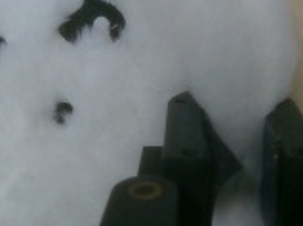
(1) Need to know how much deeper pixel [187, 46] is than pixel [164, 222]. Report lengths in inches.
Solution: How much farther pixel [187, 46] is than pixel [164, 222] from the camera: 1.1 in.
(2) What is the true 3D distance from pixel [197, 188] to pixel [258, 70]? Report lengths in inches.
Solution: The distance from pixel [197, 188] to pixel [258, 70] is 1.2 in.
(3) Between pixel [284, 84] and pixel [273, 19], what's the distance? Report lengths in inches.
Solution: A string stretched from pixel [284, 84] to pixel [273, 19] would measure 0.6 in.
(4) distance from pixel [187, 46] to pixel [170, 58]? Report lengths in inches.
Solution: The estimated distance from pixel [170, 58] to pixel [187, 46] is 0.2 in.
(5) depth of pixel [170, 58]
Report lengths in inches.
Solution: In camera coordinates, pixel [170, 58] has a depth of 3.8 in.
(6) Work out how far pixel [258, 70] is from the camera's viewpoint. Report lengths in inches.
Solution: The estimated depth of pixel [258, 70] from the camera is 3.5 in.
